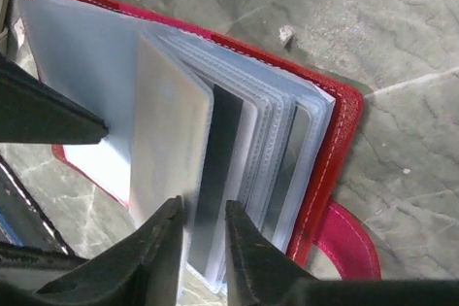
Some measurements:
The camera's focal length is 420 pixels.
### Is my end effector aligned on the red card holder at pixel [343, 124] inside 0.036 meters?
no

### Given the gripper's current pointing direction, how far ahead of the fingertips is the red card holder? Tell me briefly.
It's 0.009 meters.

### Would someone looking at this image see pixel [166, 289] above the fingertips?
No.

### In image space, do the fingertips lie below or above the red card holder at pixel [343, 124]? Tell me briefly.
The fingertips appear below the red card holder at pixel [343, 124] in the photo.

